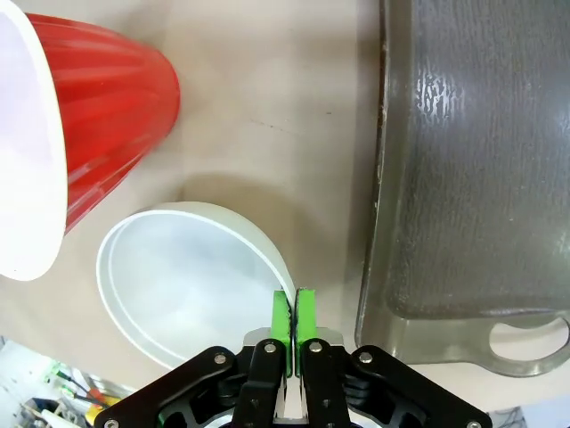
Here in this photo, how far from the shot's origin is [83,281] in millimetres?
223

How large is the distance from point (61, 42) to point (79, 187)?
41mm

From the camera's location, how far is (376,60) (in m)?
0.136

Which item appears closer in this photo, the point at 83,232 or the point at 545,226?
the point at 545,226

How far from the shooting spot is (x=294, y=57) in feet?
0.460

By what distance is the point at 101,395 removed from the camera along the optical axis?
56.0cm

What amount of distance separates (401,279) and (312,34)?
5.63 inches

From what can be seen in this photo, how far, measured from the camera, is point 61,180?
6.3cm

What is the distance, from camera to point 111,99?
0.282ft

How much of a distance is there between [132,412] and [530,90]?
213 mm

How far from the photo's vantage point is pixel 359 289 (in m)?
0.193

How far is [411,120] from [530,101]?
0.070m

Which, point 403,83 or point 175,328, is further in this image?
point 175,328

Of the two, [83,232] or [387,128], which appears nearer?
[387,128]

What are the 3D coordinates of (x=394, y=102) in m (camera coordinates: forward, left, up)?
(0.136, -0.048, 0.055)

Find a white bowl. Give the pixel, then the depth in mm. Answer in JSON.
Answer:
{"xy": [183, 283], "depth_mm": 183}

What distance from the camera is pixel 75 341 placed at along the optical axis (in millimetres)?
268

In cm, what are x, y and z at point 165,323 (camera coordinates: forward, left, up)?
(18.2, 7.6, -6.3)
